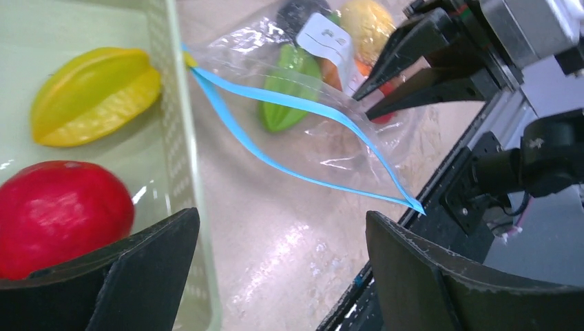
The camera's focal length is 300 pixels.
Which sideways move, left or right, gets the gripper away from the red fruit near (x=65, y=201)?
Right
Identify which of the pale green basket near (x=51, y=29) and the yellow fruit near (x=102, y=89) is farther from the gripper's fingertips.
The pale green basket
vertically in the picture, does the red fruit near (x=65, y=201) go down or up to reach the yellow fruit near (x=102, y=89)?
Up
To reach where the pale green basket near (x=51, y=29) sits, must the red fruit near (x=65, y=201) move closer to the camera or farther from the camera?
Farther
